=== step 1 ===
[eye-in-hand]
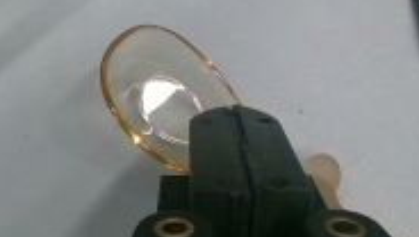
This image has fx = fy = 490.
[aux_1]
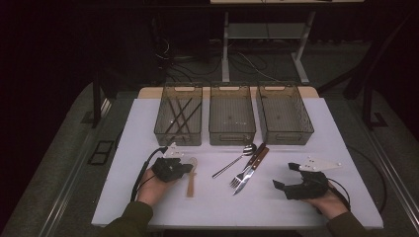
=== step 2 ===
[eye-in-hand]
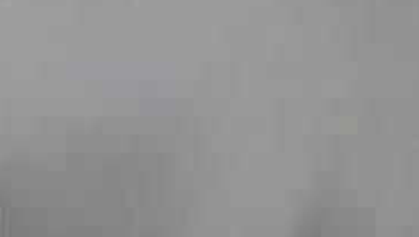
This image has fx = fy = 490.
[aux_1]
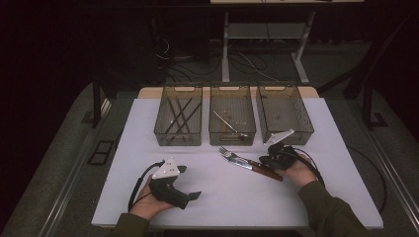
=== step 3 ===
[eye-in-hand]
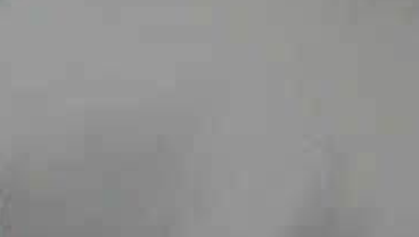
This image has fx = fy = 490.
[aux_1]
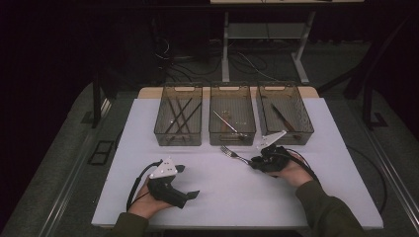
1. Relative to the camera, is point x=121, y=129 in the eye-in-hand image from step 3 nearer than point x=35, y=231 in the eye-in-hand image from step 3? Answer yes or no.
No.
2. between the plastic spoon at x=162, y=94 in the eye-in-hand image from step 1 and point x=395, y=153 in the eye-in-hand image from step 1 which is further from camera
point x=395, y=153 in the eye-in-hand image from step 1
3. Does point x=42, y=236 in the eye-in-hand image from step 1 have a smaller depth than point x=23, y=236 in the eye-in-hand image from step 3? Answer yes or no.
Yes.
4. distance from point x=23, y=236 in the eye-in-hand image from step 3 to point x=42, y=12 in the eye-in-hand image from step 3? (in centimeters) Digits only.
9.3
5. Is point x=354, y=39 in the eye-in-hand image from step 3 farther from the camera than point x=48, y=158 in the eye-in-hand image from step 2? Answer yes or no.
Yes.
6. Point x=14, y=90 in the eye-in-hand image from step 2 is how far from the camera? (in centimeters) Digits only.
16.3
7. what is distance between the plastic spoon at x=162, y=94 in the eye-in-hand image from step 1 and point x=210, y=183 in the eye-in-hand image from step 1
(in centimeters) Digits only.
3.6
